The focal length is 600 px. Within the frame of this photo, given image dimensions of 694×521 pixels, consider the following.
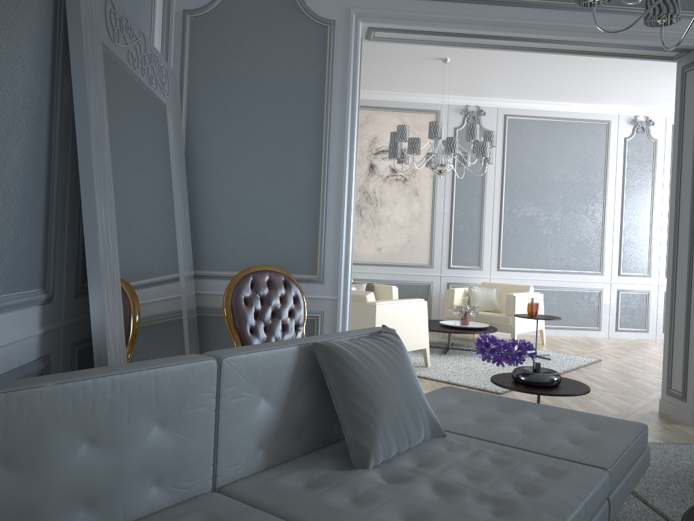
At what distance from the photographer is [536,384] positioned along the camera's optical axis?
2.51 metres

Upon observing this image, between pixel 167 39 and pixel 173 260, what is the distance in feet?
3.85

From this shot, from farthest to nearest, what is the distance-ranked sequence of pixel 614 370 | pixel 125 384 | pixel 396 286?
pixel 396 286 > pixel 614 370 > pixel 125 384

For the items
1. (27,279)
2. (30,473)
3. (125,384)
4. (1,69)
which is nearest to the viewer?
(30,473)

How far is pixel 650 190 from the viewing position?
23.6 ft

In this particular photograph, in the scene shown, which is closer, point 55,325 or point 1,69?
point 1,69

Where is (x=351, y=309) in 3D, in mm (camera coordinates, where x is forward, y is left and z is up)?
(4478, -33, -439)

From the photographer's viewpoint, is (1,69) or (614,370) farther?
(614,370)

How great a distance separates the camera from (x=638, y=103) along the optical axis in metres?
6.93

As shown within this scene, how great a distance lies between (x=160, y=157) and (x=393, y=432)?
1689 millimetres

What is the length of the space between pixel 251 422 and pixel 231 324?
4.62 ft

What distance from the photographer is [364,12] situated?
3.30m

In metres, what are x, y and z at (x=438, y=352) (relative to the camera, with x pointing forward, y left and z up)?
(5.55, -0.85, -0.94)

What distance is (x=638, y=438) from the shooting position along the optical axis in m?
1.97

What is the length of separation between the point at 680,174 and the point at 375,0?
2122 mm

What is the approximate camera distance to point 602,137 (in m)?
7.15

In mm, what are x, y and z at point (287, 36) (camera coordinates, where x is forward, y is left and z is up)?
(3278, 324, 1165)

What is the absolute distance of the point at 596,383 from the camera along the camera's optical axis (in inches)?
178

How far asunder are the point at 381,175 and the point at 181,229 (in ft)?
14.0

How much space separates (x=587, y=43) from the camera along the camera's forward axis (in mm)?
3471

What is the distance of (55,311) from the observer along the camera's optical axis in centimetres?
185

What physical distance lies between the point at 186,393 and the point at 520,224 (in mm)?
6265

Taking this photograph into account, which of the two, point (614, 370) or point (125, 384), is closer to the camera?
point (125, 384)
